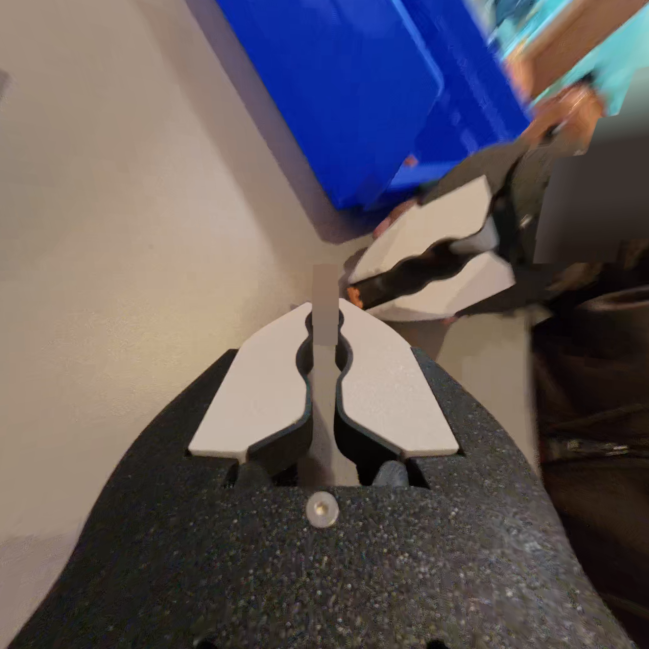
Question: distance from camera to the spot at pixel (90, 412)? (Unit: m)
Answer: 0.103

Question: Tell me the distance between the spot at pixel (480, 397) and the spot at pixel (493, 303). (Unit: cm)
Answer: 12.3

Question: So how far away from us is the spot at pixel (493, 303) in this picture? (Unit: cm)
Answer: 16.8

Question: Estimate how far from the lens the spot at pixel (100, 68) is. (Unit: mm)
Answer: 149

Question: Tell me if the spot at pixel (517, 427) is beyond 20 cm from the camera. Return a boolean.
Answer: True

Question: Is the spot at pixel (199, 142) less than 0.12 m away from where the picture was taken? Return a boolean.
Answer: False

